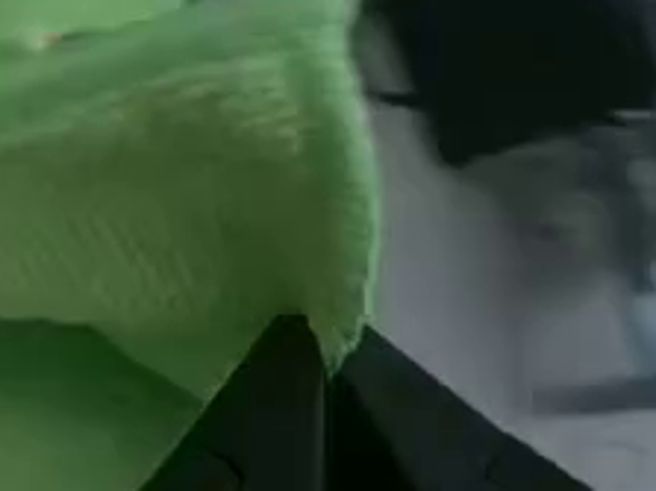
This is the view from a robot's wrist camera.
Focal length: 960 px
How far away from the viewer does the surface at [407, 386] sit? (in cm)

9

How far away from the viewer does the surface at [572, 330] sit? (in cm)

277

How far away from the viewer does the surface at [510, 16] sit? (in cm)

224

